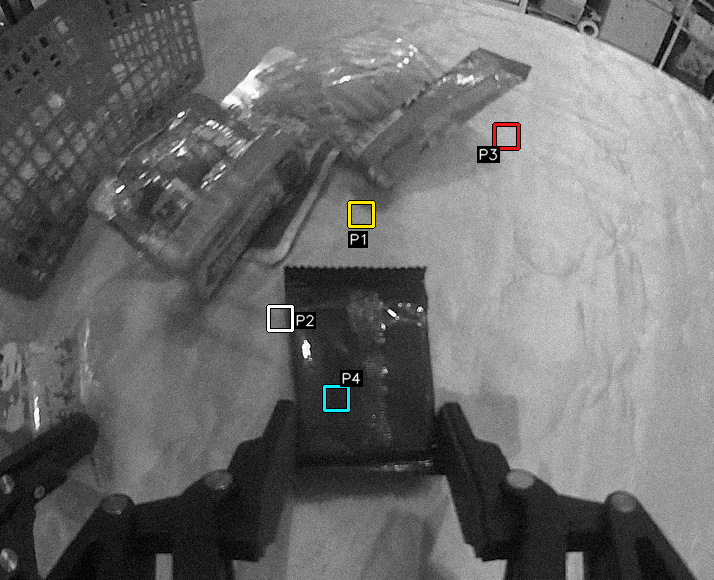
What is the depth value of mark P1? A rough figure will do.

about 6 inches

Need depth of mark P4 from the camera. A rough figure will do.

about 4 inches

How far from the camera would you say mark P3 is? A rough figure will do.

about 7 inches

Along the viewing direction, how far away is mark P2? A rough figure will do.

about 5 inches

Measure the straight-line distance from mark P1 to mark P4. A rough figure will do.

about 3 inches

